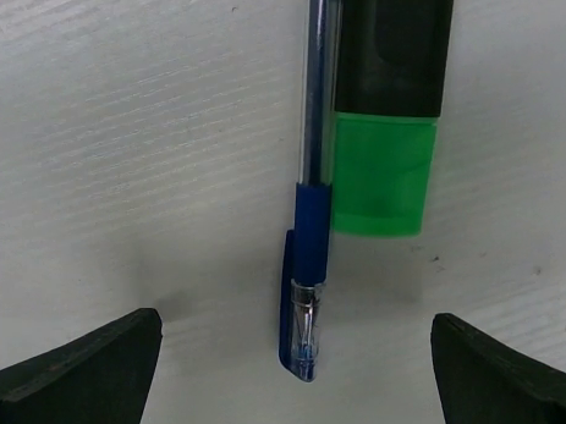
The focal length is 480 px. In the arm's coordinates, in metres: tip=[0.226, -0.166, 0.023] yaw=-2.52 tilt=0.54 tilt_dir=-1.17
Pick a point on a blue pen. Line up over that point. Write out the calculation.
Blue pen: at (306, 258)
Going straight down, the gripper lands at: (292, 319)
Offset right in the picture ≈ 0.004 m
Offset up in the picture ≈ 0.022 m
Picture right, in the arm's axes = (cos(yaw), sin(yaw)) = (cos(-2.52), sin(-2.52)) = (-0.813, -0.582)
Picture up, in the arm's axes = (-sin(yaw), cos(yaw)) = (0.582, -0.813)
Move = offset right × picture right + offset up × picture up = 0.004 × (-0.813, -0.582) + 0.022 × (0.582, -0.813) = (0.010, -0.020) m
New position = tip + move = (0.226, -0.166) + (0.010, -0.020) = (0.236, -0.186) m
Length of the move = √(0.010² + (-0.020)²) = 0.022 m
Lined up already (within 0.02 m)? 0.022 ≥ 0.02, so no
